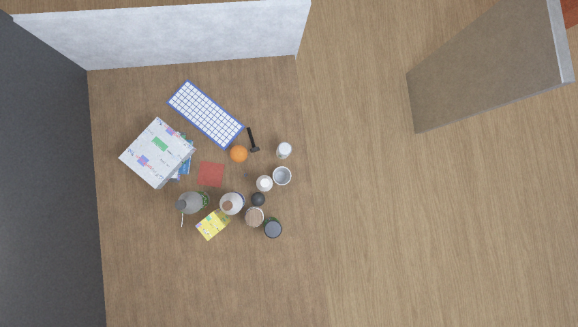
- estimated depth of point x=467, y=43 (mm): 1614
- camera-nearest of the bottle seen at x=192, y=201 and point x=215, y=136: bottle seen at x=192, y=201
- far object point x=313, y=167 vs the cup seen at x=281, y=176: point x=313, y=167
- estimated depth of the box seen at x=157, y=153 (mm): 1067
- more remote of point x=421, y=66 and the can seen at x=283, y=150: point x=421, y=66
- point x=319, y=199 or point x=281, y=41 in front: point x=281, y=41
